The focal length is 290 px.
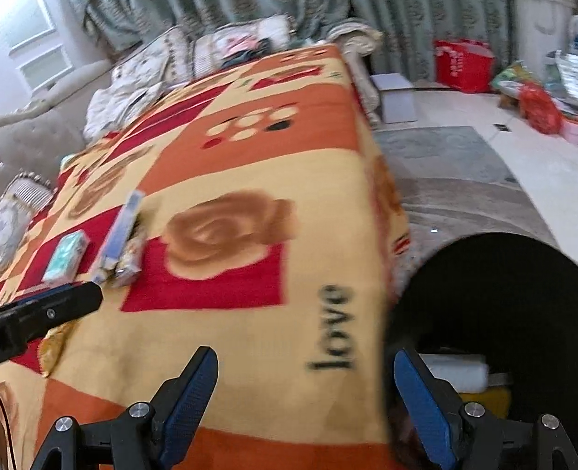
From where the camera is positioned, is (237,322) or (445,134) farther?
(445,134)

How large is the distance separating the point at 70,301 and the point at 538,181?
134.2cm

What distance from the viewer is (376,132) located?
1281 mm

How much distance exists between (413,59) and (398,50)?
5.18 inches

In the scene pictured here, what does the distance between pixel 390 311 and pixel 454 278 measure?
0.056 meters

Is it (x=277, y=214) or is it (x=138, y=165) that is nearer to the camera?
(x=277, y=214)

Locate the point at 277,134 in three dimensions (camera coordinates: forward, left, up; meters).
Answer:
(0.359, 0.016, 0.131)

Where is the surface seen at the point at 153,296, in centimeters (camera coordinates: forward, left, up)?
(22.3, 11.7, -4.9)

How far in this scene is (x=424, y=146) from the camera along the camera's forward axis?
1112mm

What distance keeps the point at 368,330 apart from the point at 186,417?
0.370 feet

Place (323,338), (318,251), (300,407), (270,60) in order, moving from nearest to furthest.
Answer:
1. (300,407)
2. (323,338)
3. (318,251)
4. (270,60)

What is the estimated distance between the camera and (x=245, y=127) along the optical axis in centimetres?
41.2

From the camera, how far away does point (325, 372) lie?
14.0 cm

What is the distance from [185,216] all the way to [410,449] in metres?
0.280

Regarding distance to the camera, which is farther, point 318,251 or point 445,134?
point 445,134

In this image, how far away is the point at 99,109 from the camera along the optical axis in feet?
4.781

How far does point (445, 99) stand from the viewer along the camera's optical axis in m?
1.446

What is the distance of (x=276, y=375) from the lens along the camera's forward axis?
14.7cm

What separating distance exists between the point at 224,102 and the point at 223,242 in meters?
0.450

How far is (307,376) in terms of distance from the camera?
14.1 cm

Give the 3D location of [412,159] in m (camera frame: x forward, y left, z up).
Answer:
(1.061, -0.493, 0.318)

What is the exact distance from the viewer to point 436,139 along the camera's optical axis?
113.4cm

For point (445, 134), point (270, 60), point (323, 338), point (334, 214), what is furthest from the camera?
point (445, 134)
